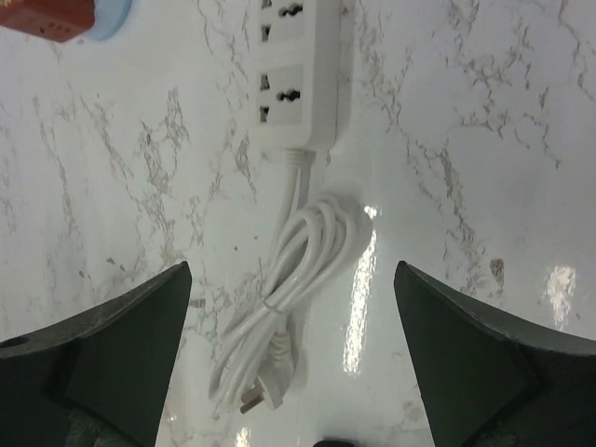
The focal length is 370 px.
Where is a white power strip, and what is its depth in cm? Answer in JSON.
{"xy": [294, 36], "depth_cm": 21.4}
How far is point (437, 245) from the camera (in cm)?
21.5
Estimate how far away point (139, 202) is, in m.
0.350
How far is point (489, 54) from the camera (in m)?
0.192
